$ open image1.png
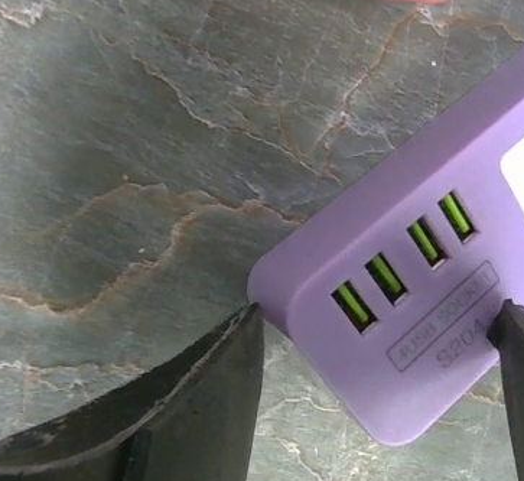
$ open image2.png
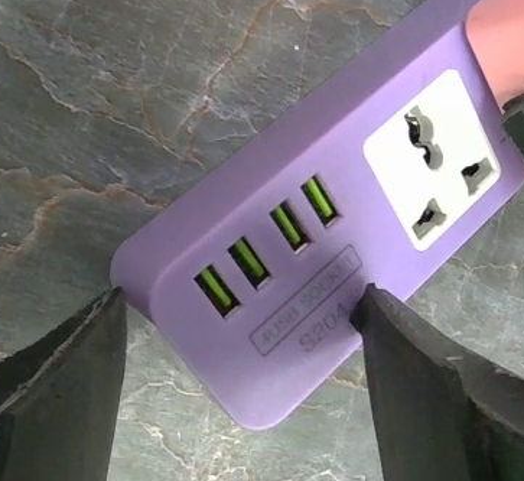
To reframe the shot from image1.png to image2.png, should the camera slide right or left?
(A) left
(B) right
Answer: (B) right
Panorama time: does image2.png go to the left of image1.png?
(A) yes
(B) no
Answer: (B) no
